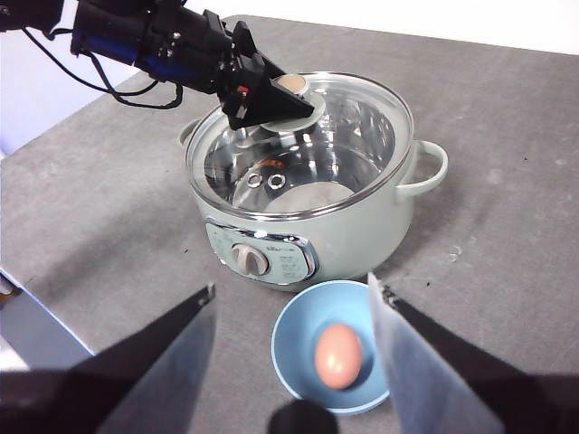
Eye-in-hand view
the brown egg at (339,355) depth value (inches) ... 14.2
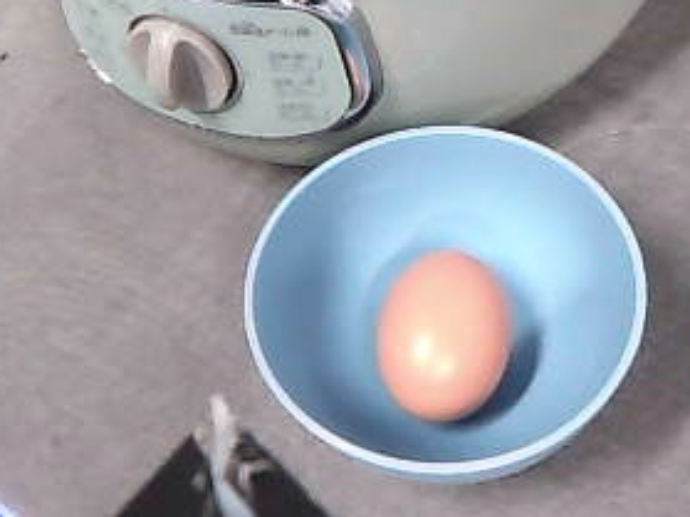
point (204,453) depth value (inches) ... 4.8
